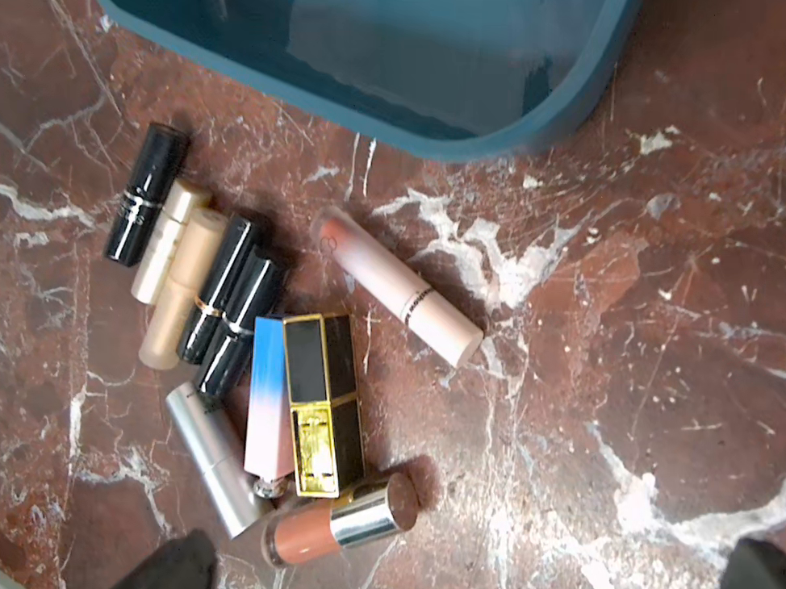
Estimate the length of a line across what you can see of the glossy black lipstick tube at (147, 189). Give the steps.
Real size ≈ 7.7 cm
Edge pixels: (118, 262), (172, 128)
Size in the image = √((172 - 118)² + (262 - 128)²) = 144 px
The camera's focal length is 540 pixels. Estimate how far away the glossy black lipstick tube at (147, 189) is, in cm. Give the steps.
Distance from the camera = focal length · real size / size in the image = 540 · 7.7 / 144 = 28.9 cm
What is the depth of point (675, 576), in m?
0.203
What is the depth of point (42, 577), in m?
0.347
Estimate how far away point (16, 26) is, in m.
0.370
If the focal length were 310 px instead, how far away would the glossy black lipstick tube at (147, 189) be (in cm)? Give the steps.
Distance from the camera = focal length · real size / size in the image = 310 · 7.7 / 144 = 16.6 cm
